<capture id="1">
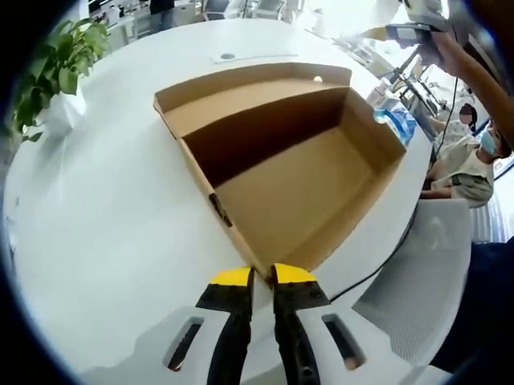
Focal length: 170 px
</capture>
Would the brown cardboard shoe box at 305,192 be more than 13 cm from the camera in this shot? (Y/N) Y
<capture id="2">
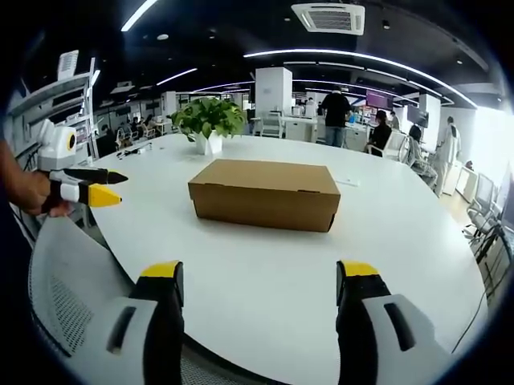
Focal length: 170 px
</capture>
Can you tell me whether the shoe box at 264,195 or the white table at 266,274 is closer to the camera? It looks like the white table is nearer.
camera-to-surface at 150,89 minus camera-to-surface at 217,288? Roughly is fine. Something like 482 cm.
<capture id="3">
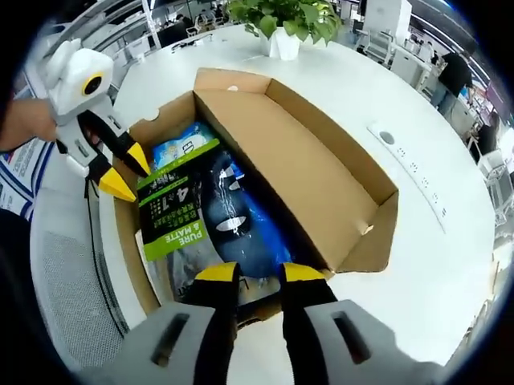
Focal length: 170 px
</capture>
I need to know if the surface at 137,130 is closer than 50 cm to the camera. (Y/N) Y
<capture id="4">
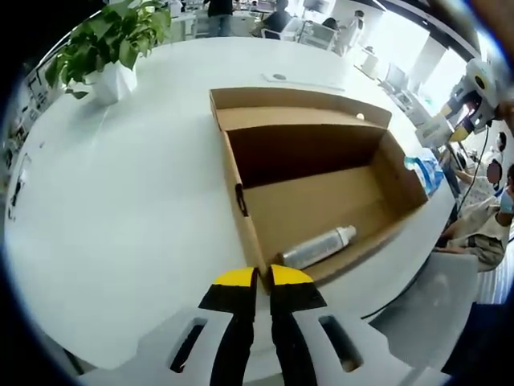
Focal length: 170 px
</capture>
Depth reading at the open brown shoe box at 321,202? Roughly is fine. Roughly 24 cm.
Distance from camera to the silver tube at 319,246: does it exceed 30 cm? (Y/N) N
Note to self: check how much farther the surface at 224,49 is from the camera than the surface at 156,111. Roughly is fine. It's 22 cm deeper.
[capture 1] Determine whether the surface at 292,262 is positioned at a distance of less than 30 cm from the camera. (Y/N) Y
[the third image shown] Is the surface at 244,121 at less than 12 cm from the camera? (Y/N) N
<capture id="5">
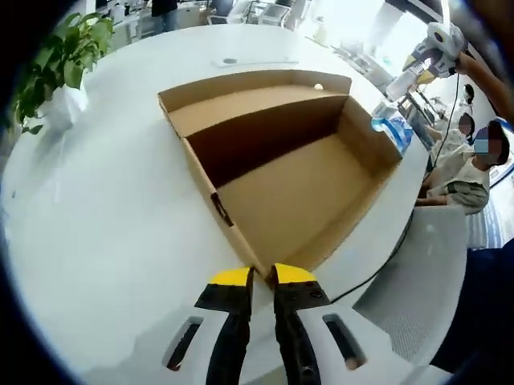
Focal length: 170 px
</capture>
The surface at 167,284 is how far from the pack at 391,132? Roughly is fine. I'd say 59 cm.
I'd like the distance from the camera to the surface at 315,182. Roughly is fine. Depth: 25 cm.
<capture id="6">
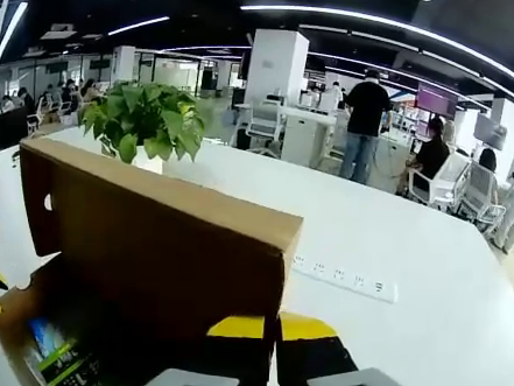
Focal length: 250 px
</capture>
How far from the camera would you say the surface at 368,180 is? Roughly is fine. I'd say 280 cm.
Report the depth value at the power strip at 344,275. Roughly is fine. 43 cm.
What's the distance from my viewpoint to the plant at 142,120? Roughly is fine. 54 cm or so.
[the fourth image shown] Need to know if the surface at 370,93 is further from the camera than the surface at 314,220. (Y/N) Y
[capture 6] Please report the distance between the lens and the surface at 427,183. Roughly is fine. Around 199 cm.
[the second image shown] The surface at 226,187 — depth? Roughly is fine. Its depth is about 31 cm.
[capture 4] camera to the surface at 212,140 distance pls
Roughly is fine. It's 26 cm away.
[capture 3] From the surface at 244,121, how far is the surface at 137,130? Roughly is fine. It comes to 17 cm.
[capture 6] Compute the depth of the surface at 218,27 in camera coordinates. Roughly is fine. Somewhere near 481 cm.
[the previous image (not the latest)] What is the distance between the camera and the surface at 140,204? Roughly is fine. I'd estimate 18 cm.
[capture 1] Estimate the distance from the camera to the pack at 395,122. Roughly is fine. It's about 34 cm away.
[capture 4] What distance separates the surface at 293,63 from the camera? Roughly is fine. Its depth is about 50 cm.
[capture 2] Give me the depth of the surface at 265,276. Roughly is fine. It's roughly 24 cm from the lens.
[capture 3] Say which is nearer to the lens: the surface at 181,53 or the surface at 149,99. Pretty sure it's the surface at 149,99.
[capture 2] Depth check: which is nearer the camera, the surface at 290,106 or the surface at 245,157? It's the surface at 245,157.
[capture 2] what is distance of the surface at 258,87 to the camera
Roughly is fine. About 496 cm.
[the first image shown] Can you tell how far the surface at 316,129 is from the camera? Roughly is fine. Maybe 28 cm.
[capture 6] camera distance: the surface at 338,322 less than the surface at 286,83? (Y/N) Y
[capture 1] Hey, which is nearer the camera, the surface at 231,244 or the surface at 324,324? Looks like the surface at 324,324.
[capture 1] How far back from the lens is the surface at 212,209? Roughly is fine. Roughly 20 cm.
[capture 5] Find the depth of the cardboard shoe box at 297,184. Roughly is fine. Its depth is about 24 cm.
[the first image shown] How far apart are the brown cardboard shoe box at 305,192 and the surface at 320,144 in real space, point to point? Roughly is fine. ~10 cm
